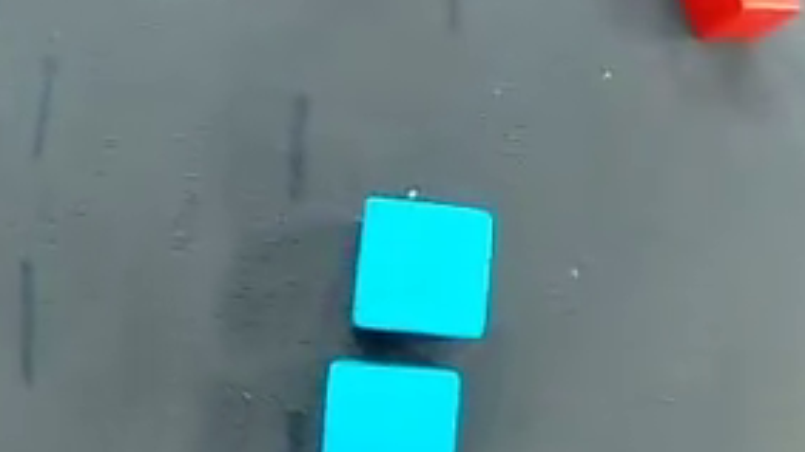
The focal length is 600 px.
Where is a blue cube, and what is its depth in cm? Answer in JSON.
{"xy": [425, 254], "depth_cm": 13.7}
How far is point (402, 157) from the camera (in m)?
0.17
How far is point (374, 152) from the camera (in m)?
0.17
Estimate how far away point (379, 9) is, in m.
0.17
